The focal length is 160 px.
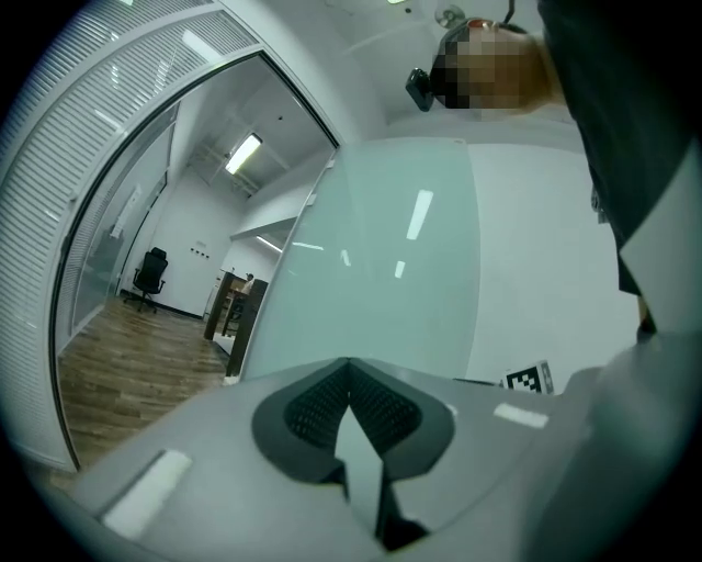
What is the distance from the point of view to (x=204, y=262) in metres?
2.869

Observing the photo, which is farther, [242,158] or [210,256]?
[210,256]

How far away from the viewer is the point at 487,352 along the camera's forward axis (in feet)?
1.423

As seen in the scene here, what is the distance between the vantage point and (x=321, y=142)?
86.55 inches

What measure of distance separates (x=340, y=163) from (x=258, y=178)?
3.147 m

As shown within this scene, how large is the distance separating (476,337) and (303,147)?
3.279 meters

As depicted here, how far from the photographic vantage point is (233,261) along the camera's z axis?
3339 mm

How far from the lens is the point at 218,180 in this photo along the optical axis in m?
2.806

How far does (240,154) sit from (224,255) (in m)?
2.304

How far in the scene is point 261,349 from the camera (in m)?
0.697

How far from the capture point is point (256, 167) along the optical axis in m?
2.753

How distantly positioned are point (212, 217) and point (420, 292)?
13.801 feet

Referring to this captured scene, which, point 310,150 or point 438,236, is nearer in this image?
point 438,236

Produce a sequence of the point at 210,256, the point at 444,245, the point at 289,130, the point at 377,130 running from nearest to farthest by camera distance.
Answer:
the point at 444,245 < the point at 377,130 < the point at 289,130 < the point at 210,256

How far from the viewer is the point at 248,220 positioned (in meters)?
2.829

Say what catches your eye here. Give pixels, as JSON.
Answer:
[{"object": "door", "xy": [373, 274]}]

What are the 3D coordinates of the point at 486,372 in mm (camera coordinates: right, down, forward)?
(448, 313, 412)

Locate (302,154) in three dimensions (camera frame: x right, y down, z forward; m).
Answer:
(-0.840, -2.162, 2.441)
